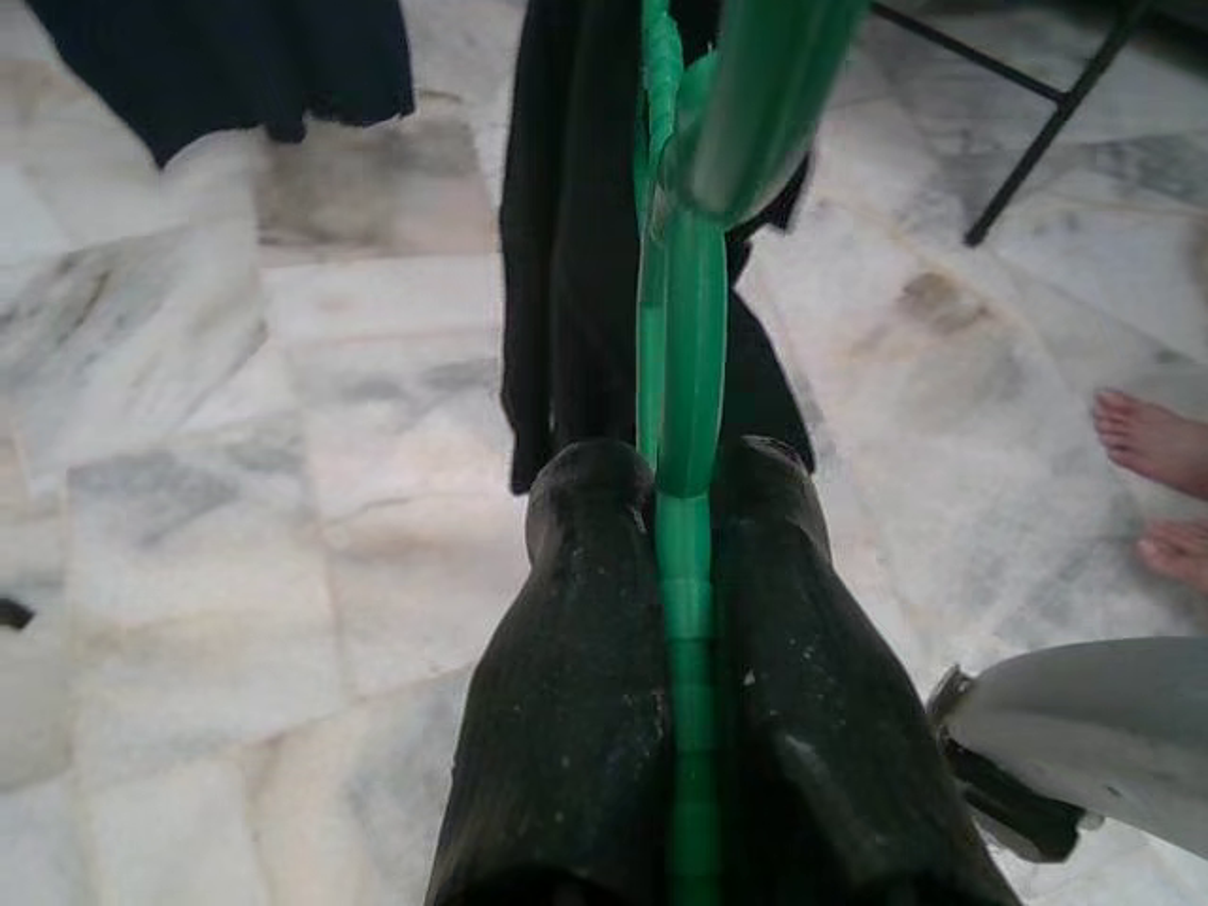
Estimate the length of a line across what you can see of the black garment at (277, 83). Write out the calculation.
True span ≈ 37.4 cm
Edge pixels: (89, 83), (410, 83)
Span in pixels = 410 - 89 = 321 px
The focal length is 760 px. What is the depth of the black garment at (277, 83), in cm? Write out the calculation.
Depth = focal length · true span / span in pixels = 760 · 37.4 / 321 = 88.5 cm
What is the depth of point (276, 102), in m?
0.889
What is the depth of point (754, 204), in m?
0.072
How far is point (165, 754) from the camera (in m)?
0.722
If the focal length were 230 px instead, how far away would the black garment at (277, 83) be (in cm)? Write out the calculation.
Depth = focal length · true span / span in pixels = 230 · 37.4 / 321 = 26.8 cm
